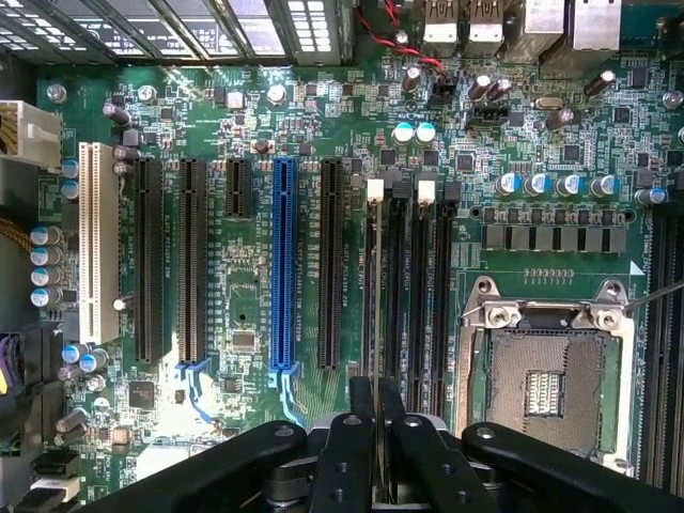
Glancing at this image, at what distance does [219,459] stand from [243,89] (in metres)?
0.154

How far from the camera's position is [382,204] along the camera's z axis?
180 mm

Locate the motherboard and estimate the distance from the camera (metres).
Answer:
(257, 311), 0.190 metres

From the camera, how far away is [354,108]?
0.184 meters

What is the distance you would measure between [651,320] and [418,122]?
13.3 centimetres

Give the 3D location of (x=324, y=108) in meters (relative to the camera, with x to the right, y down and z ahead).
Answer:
(-0.007, -0.067, 0.184)

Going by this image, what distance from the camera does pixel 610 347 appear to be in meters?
0.183

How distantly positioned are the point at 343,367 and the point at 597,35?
0.535 feet

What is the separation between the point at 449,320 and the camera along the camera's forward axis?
0.185m

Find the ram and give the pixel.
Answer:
(377, 320)

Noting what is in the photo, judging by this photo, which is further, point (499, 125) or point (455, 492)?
point (499, 125)

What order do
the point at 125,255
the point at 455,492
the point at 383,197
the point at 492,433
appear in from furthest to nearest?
the point at 125,255 > the point at 383,197 > the point at 492,433 > the point at 455,492

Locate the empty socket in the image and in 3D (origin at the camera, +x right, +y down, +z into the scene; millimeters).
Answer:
(540, 373), at (88, 49, 184)

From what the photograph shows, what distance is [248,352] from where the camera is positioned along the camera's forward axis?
19.1 cm

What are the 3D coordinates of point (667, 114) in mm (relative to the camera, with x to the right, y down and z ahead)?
(140, -63, 179)

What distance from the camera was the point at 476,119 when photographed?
174 mm

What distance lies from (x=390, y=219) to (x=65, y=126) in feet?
0.501

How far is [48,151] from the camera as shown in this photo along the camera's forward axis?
0.180m

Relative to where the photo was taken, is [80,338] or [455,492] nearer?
[455,492]

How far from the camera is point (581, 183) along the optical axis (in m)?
0.175
